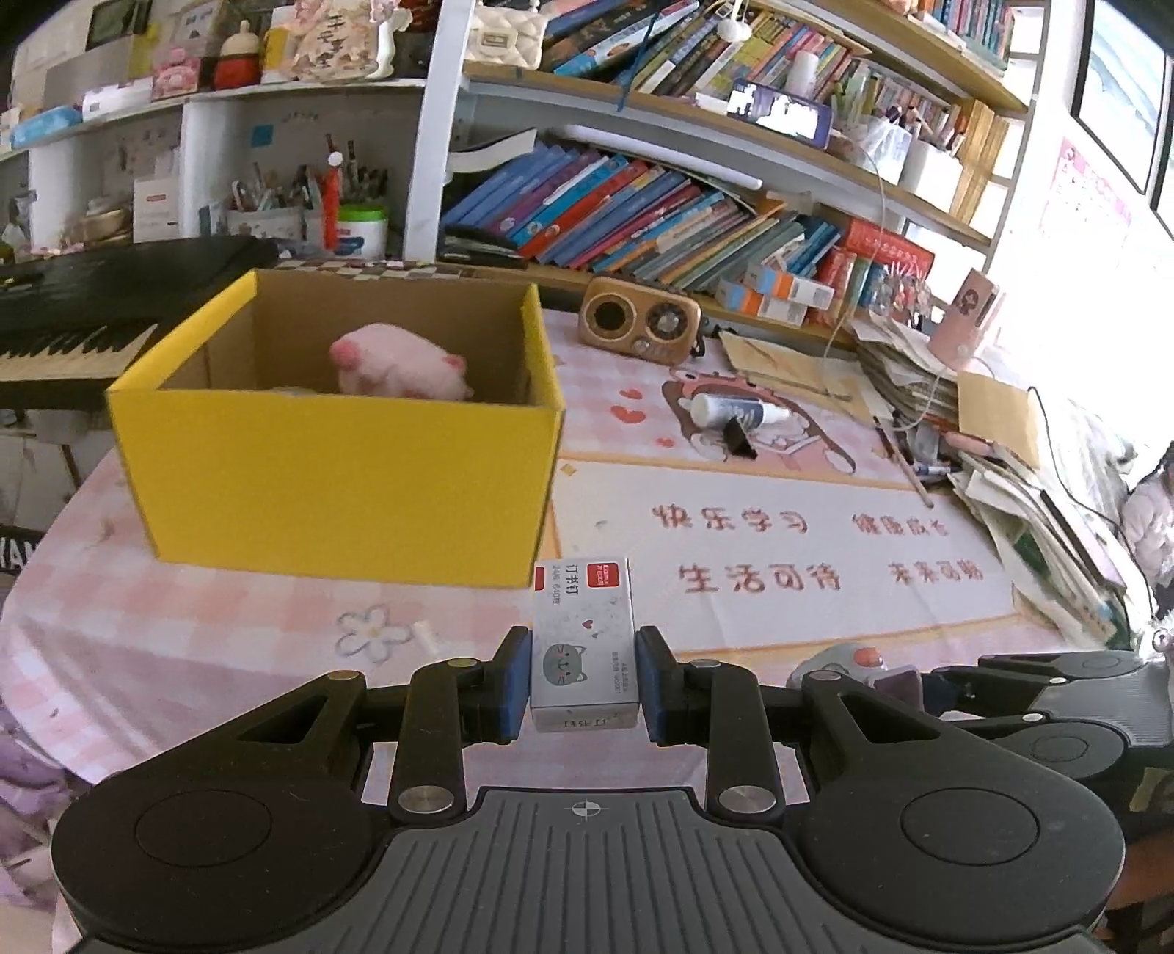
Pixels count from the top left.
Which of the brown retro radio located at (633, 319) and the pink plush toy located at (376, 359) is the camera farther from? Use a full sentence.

Of the pair the brown retro radio located at (633, 319) and the pink plush toy located at (376, 359), the one farther out is the brown retro radio.

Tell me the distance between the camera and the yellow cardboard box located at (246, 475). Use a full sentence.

The distance from the camera to the yellow cardboard box located at (246, 475) comes out to 23.3 cm.

